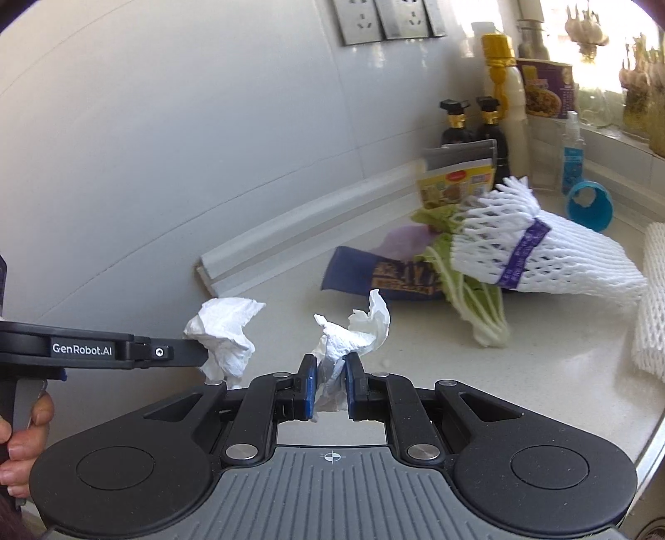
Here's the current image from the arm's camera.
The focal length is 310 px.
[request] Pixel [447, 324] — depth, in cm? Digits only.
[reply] 27.3
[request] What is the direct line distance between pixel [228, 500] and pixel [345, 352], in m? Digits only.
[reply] 0.084
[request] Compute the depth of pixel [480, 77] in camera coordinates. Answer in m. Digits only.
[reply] 0.401
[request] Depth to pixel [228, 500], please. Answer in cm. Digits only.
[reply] 4.2
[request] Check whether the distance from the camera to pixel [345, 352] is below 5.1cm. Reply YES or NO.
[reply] NO
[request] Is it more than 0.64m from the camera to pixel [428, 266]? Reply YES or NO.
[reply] NO
